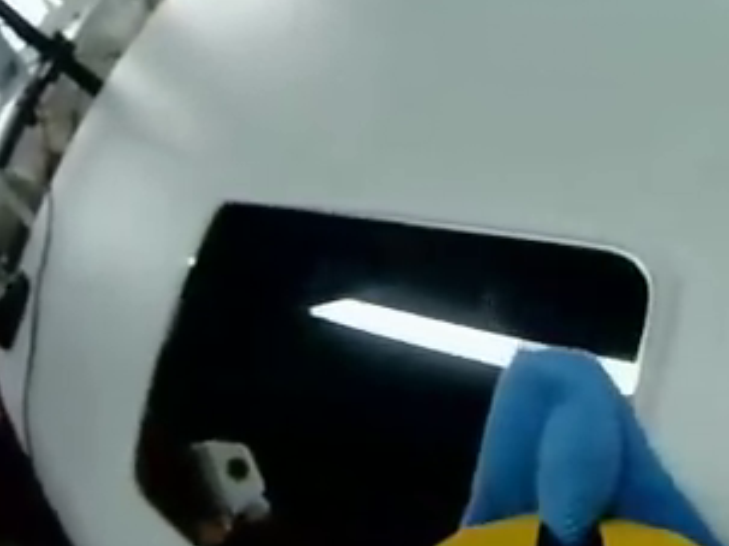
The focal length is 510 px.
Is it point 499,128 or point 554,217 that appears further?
point 499,128

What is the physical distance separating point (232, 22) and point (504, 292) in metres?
0.389

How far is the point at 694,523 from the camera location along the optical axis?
0.295 ft

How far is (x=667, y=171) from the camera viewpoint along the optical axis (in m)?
0.142

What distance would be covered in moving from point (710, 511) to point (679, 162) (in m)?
0.112

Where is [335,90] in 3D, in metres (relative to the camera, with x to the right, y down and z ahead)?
(-0.020, -0.097, 0.263)

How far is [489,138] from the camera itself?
189mm

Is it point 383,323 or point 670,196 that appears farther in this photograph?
point 383,323

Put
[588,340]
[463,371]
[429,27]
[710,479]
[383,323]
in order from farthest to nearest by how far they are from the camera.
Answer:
1. [429,27]
2. [383,323]
3. [463,371]
4. [588,340]
5. [710,479]

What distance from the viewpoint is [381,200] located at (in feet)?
0.685

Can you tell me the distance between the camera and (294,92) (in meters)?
0.287

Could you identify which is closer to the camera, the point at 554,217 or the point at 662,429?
the point at 662,429

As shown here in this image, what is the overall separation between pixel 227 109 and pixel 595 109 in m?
0.251

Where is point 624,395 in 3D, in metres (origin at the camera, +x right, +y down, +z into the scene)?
(0.063, 0.031, 0.110)

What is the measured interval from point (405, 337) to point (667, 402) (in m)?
0.087

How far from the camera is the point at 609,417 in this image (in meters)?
0.105

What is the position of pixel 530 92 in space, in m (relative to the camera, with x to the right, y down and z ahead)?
(0.063, -0.073, 0.187)

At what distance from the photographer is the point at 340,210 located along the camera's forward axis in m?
0.220

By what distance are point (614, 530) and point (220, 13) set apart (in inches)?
20.59

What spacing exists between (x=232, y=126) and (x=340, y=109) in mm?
98

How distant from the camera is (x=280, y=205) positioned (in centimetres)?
24.1

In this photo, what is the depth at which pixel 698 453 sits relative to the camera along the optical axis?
0.352 ft

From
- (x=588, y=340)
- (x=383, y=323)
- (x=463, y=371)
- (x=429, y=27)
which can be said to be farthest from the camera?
(x=429, y=27)
